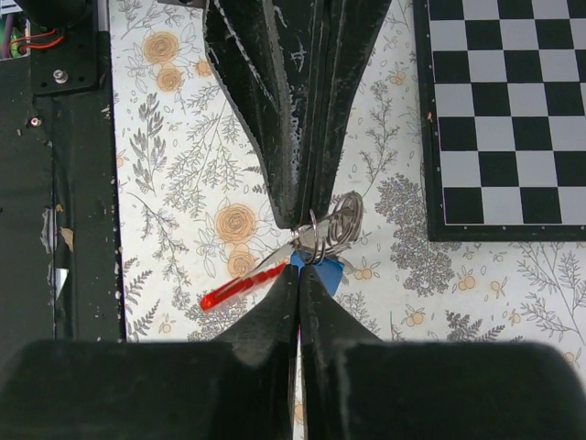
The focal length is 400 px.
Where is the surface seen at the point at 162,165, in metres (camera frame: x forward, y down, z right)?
(0.403, -0.055, -0.132)

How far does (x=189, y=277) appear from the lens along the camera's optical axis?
1.237ft

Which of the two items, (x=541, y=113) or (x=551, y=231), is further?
(x=541, y=113)

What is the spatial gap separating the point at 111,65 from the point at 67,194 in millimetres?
150

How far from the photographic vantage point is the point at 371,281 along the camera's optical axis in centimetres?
36.9

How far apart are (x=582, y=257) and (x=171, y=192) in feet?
1.315

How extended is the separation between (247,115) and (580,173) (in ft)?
1.185

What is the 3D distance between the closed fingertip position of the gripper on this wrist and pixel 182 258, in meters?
0.257

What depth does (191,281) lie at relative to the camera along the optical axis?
376 millimetres

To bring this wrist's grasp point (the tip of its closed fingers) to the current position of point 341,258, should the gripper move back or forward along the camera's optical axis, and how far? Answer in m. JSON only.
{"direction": "forward", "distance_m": 0.222}

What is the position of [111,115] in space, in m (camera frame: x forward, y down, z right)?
(0.418, -0.110, -0.190)

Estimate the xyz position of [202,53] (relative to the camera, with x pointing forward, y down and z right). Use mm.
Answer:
(429, -179, -97)

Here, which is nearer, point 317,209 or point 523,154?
point 317,209

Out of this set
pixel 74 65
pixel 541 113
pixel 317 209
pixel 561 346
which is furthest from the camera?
pixel 74 65

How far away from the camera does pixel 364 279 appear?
37.0 cm

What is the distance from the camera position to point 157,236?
1.270 ft

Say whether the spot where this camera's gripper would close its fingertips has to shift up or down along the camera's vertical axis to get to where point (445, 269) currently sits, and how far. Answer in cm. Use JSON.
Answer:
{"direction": "down", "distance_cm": 2.7}

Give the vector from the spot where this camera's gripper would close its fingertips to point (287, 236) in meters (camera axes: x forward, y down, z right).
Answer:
(0.231, -0.005, -0.007)

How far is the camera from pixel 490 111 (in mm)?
379

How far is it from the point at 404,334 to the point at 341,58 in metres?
0.302

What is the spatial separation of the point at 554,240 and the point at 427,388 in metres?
0.392

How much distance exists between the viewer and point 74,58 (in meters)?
0.425

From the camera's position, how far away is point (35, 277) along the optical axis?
380mm

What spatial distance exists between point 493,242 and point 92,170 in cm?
40.2

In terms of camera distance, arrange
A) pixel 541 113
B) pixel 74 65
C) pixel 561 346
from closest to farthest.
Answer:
pixel 561 346 < pixel 541 113 < pixel 74 65

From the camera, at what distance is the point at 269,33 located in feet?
0.346

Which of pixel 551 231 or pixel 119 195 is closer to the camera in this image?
pixel 551 231
